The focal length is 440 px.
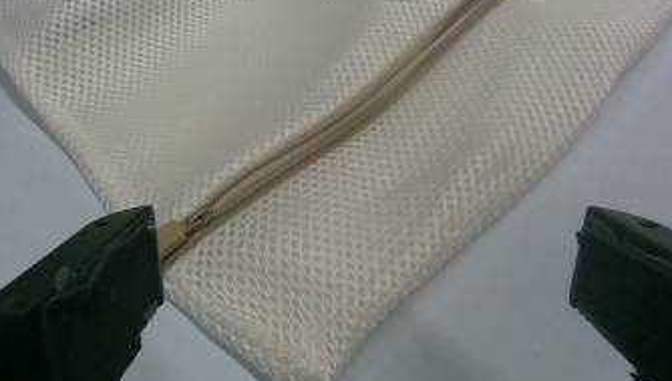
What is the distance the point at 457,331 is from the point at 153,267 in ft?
0.331

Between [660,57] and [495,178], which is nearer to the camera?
[495,178]

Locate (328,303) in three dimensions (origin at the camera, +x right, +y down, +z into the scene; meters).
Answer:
(-0.002, 0.038, 0.146)

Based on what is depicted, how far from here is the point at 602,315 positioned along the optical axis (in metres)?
0.083

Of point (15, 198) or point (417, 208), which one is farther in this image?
point (15, 198)

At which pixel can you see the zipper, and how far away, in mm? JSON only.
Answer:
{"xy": [355, 107], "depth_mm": 193}

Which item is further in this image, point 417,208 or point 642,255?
point 417,208

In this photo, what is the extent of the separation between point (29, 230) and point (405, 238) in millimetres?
164

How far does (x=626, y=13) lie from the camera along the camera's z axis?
0.214 meters

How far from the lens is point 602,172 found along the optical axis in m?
0.175

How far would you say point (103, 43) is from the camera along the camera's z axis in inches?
9.18

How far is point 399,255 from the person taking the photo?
0.154 meters

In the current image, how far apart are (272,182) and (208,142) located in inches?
1.76

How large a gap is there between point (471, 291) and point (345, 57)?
0.120 m

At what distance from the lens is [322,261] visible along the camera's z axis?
15.5 cm

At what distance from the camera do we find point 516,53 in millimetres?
203

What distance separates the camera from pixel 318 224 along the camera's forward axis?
0.163m

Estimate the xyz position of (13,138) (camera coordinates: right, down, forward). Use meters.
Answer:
(-0.167, -0.027, 0.221)
